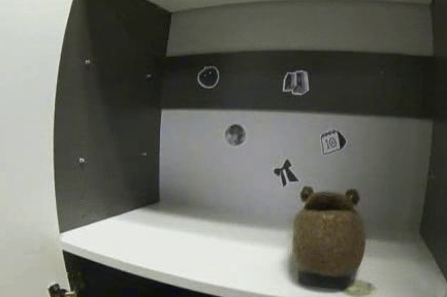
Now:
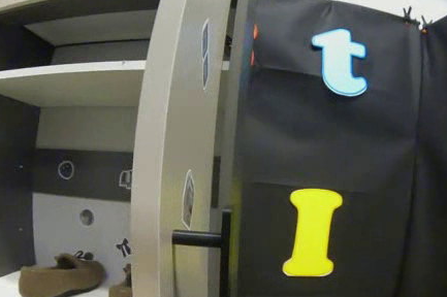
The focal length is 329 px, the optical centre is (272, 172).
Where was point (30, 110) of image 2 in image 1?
[159, 15]
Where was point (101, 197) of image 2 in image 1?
[257, 108]
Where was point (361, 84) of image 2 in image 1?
out of view
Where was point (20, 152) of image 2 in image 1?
[146, 59]
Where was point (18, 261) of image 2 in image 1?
[138, 193]
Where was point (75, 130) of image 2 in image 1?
[218, 33]
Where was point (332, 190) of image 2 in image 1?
out of view
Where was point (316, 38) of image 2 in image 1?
out of view
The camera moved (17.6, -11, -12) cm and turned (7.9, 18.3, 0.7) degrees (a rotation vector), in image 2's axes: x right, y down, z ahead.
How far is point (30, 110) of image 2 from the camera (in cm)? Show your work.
Match in image 1: (159, 15)
Lens distortion: too large to triangulate
Depth by eye: about 61.3 cm
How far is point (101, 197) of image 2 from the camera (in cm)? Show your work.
Match in image 1: (257, 108)
Lens distortion: too large to triangulate
Depth by eye: about 65.3 cm
